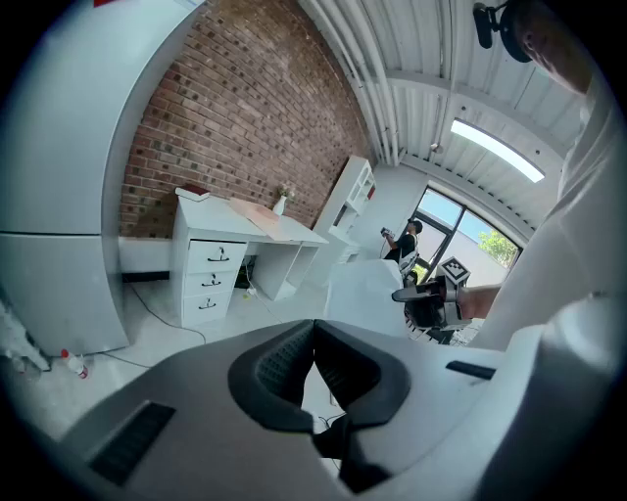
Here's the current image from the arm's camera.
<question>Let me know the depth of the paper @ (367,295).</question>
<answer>0.35 m.</answer>
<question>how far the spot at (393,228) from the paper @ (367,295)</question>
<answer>3.18 m.</answer>
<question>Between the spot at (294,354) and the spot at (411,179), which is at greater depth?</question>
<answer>The spot at (411,179).</answer>
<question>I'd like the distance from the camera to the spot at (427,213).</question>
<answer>2.95 m.</answer>
